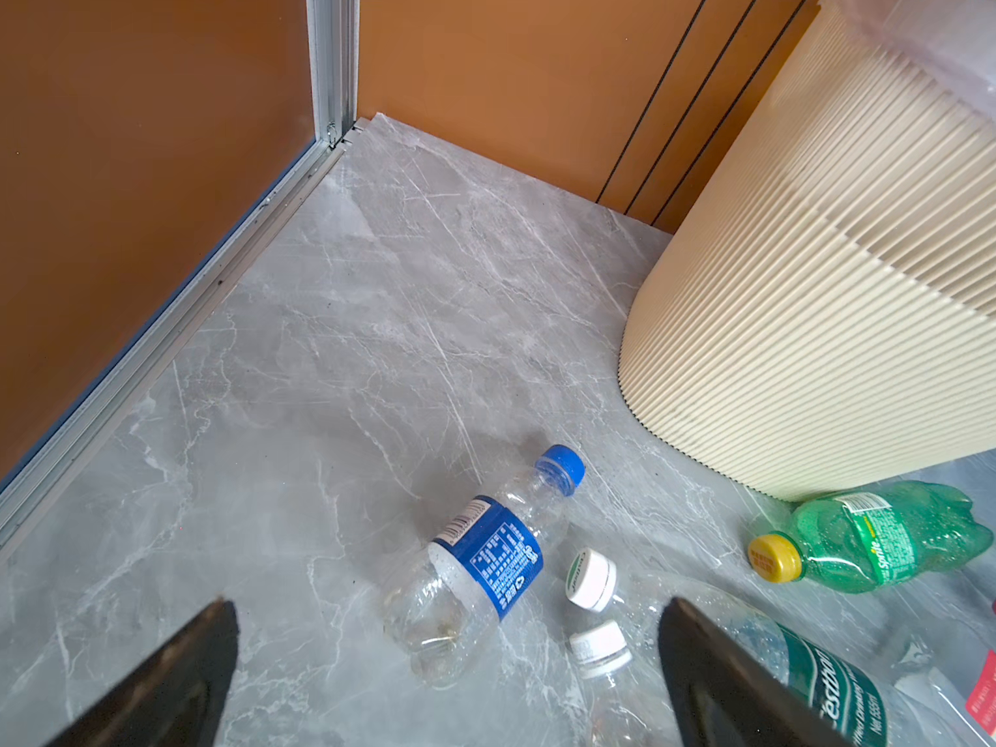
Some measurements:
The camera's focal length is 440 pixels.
Am I right that the blue-capped bottle at x=459, y=587 is wider than 4 centimeters? Reply YES or NO.
YES
What's the physical length of the blue-capped bottle at x=459, y=587, in cm? Just the number.
15.5
From the camera's point of view, is the blue-capped bottle at x=459, y=587 or the blue cap at x=563, y=468 farther away?
blue cap
